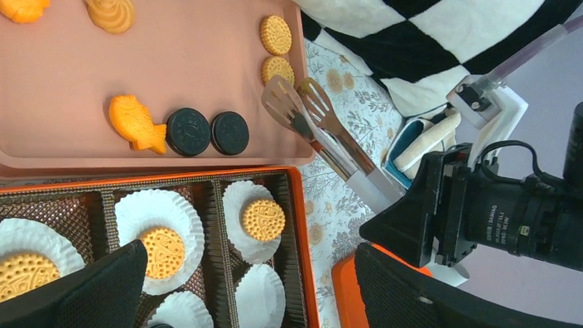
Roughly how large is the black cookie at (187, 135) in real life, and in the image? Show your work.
Real span: about 4.7 cm
Edges: (187, 108), (187, 156)
Span in pixels = 156 - 108 = 48 px
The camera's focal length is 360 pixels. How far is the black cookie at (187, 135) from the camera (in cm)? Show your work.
Distance = focal length * real span / span in pixels = 360 * 4.7 / 48 = 35.2 cm
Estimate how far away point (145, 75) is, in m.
0.33
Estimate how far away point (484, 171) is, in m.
0.28
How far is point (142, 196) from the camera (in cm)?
32.2
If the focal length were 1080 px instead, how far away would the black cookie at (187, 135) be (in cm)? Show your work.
Distance = focal length * real span / span in pixels = 1080 * 4.7 / 48 = 105.8 cm
